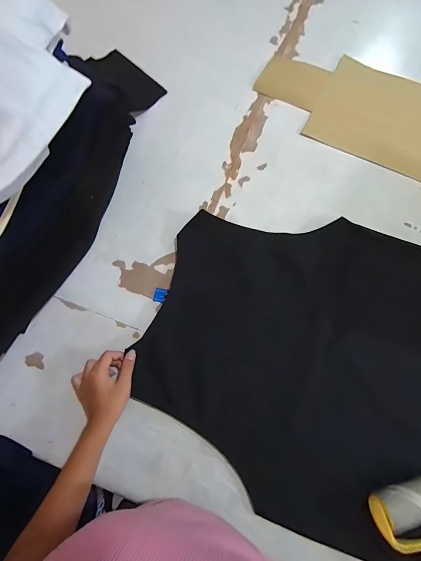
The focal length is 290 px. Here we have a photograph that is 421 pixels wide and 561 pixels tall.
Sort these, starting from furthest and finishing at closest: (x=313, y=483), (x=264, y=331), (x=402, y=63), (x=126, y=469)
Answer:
(x=402, y=63) → (x=264, y=331) → (x=313, y=483) → (x=126, y=469)

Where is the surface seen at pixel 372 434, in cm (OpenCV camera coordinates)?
(25.6, 24.4, 46.7)

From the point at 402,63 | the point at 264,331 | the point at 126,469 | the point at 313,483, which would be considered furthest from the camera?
the point at 402,63

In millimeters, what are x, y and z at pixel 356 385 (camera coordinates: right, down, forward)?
(251, 180, 506)

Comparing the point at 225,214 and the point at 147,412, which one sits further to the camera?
the point at 225,214

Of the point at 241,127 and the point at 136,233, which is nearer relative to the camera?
the point at 136,233

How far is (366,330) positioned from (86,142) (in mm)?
582

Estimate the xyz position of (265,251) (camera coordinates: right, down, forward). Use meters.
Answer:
(0.107, -0.058, 0.577)

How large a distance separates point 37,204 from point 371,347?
0.607 meters

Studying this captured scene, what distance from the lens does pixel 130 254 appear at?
538 millimetres

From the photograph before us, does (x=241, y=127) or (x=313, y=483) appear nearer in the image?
(x=313, y=483)

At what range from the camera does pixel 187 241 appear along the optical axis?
538mm

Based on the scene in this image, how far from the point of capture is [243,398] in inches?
22.87

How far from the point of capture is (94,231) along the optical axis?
0.542 m

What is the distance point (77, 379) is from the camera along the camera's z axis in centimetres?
45.6

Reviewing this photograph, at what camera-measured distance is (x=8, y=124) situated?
42.0 centimetres

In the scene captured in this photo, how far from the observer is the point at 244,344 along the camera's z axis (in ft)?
1.964

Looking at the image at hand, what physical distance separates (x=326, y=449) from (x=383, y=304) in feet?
0.871

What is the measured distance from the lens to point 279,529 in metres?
0.412

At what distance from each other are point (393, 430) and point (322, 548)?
195mm

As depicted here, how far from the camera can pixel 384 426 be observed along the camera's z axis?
0.460 meters

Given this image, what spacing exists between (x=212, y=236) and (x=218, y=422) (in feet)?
1.172

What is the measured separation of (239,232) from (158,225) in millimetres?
153
